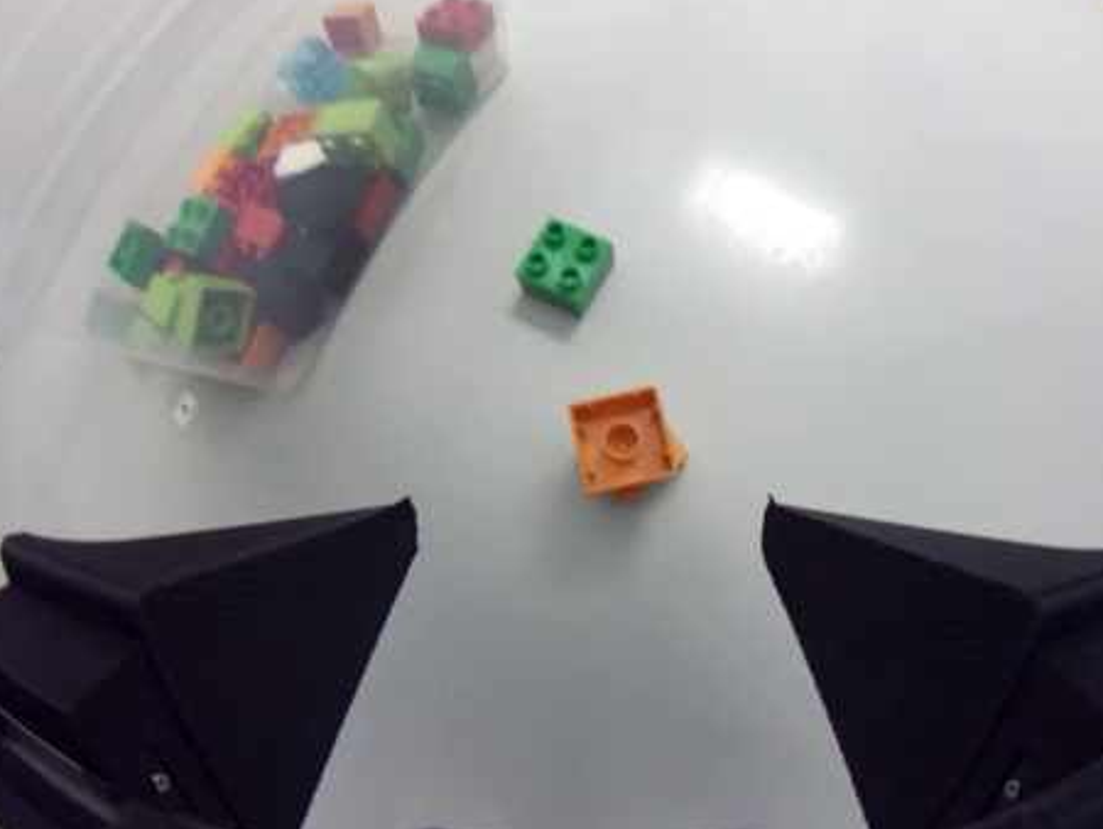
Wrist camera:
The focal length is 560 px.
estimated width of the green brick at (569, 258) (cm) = 3.3
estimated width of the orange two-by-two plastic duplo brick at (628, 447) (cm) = 3.3
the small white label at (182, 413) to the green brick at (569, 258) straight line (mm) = 233
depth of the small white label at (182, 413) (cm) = 25.3
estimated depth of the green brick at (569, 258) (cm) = 23.3
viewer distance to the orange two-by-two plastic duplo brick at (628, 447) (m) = 0.190
